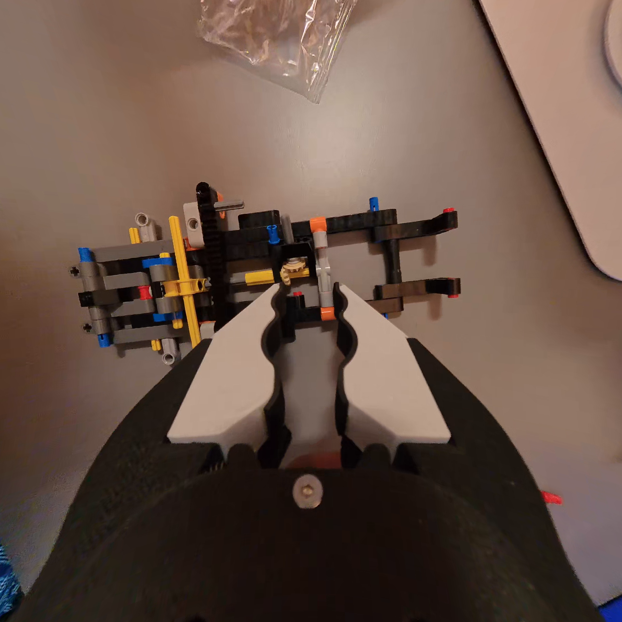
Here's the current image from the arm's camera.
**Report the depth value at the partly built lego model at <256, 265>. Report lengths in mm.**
I'd say 156 millimetres.

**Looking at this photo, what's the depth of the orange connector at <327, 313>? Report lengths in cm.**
Around 14.1 centimetres.

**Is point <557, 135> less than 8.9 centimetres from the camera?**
No

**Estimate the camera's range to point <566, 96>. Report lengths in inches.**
5.5 inches from the camera.

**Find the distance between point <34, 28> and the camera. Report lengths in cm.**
I'd estimate 15.2 centimetres.

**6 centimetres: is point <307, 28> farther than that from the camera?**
Yes

